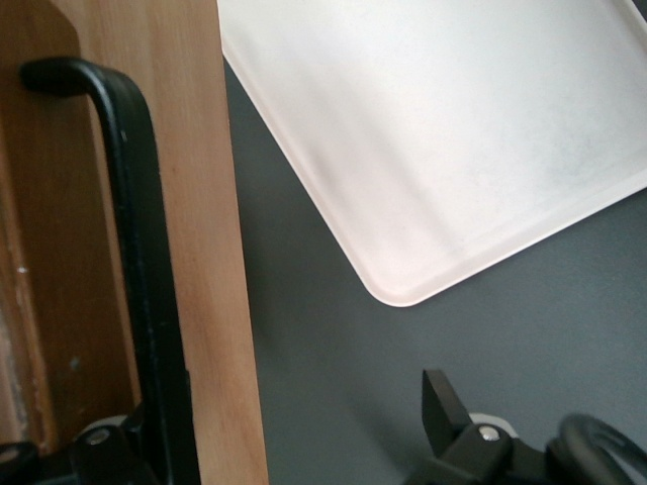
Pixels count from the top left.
[request] How far back from the lens is pixel (152, 340)? Report lengths in cm.
[reply] Around 11cm.
[request] What's the camera's distance to pixel (543, 331)? Report lengths in cm.
[reply] Its depth is about 32cm.
[request] Estimate the distance between the camera and pixel (372, 66). Report lengths in cm.
[reply] The camera is 33cm from pixel (372, 66).
